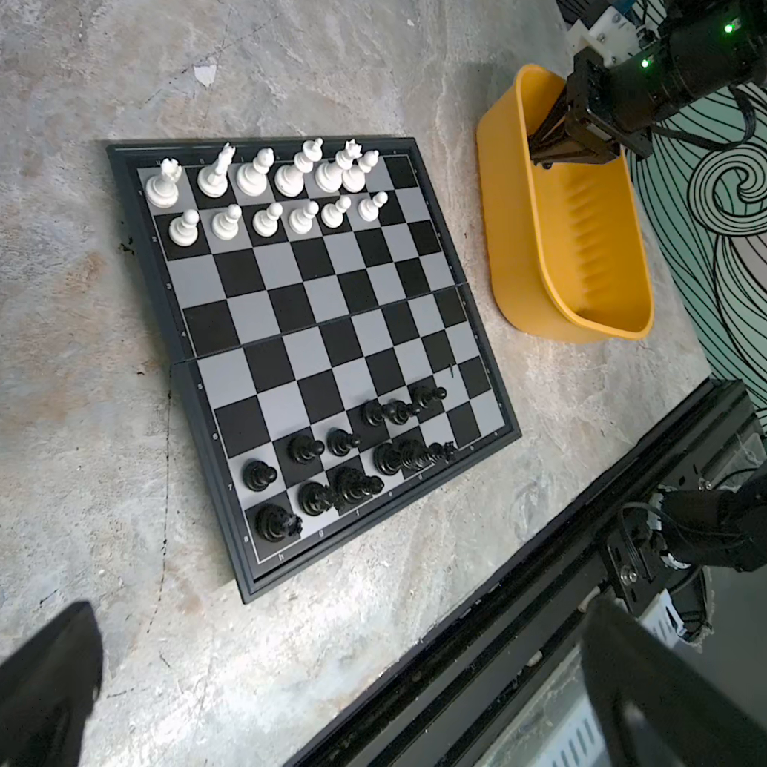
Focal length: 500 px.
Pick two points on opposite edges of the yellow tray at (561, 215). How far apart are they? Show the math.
Real span ≈ 24.7 cm
Edges: (532, 65), (581, 342)
Span in pixels = √((581 - 532)² + (342 - 65)²) = 281 px
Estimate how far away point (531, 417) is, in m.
0.446
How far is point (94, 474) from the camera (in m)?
0.260
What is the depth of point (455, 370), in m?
0.383
